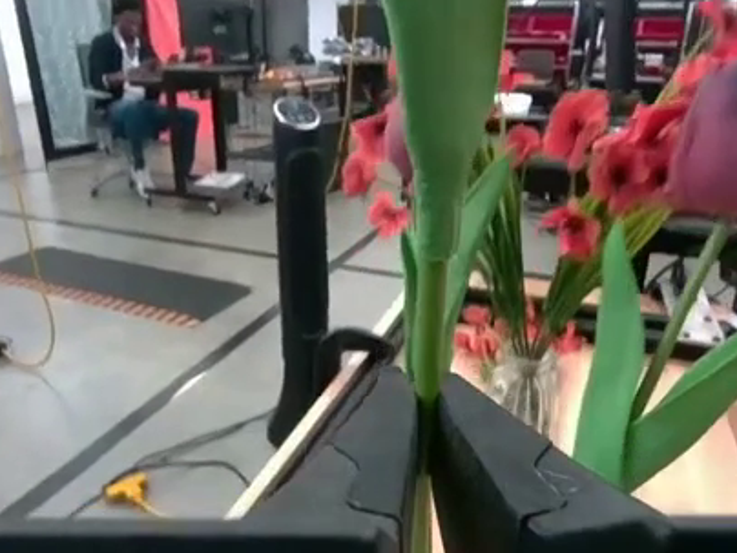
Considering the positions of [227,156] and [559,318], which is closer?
[559,318]

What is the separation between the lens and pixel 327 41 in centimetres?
489.2

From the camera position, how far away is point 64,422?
6.262 feet

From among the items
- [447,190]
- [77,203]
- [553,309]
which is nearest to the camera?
[447,190]

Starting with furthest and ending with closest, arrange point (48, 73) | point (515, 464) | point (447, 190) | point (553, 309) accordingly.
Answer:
1. point (48, 73)
2. point (553, 309)
3. point (447, 190)
4. point (515, 464)

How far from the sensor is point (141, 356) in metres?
2.296

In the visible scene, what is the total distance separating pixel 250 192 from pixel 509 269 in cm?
394.0

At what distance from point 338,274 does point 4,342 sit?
1518 millimetres

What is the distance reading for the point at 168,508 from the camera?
155.2 centimetres

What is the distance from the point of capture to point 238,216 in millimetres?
4014

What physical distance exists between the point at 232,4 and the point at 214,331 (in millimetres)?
2417

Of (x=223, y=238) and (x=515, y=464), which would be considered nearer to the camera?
(x=515, y=464)

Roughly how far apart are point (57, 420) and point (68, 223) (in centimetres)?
226.0

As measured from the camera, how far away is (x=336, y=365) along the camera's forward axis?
1.978 feet

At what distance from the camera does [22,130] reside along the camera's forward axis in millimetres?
5084

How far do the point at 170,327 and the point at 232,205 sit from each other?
1871mm

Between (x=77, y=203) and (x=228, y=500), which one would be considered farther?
(x=77, y=203)

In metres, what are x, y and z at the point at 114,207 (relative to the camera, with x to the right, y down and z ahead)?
(-1.804, -0.489, 4.189)

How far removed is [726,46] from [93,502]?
1756 millimetres

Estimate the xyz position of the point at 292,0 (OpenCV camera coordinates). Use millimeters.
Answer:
(-601, -2183, 4727)

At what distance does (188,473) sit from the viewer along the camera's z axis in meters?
1.682

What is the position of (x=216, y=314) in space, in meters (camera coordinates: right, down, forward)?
(-0.681, 0.173, 2.641)

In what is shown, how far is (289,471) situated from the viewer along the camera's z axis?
1.439ft
